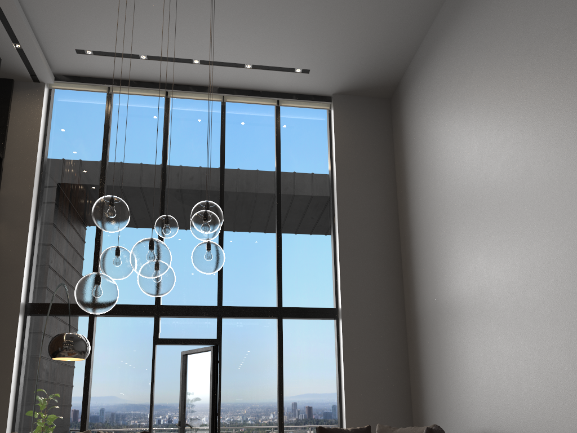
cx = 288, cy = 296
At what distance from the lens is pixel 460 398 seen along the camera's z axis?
5519mm

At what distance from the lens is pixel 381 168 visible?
7647 mm

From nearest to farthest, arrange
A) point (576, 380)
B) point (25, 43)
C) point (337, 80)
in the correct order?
point (576, 380), point (25, 43), point (337, 80)

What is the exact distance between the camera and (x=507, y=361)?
15.2ft

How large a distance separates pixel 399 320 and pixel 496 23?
150 inches

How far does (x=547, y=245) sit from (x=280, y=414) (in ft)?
13.2

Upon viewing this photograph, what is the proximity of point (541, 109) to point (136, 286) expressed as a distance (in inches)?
209

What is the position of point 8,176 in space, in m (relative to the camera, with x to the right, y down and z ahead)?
(-3.85, -1.65, 6.77)

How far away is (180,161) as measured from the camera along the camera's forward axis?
24.5 feet

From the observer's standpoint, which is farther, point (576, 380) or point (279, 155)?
point (279, 155)

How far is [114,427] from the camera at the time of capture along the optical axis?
6.49 m

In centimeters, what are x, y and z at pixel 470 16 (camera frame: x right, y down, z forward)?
(201, -310, 546)

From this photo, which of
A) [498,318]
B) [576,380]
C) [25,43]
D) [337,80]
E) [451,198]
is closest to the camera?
[576,380]

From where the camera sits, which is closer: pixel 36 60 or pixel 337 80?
pixel 36 60

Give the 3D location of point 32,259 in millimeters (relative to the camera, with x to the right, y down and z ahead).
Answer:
(-3484, -507, 6724)

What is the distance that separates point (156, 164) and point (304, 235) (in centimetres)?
246

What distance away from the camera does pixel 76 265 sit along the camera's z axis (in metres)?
6.90

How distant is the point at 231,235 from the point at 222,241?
20cm

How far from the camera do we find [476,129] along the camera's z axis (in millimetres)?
5273

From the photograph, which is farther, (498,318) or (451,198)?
(451,198)

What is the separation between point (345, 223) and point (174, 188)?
260 cm

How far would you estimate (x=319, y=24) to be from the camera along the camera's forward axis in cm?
642

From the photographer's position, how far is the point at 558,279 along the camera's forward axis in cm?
396
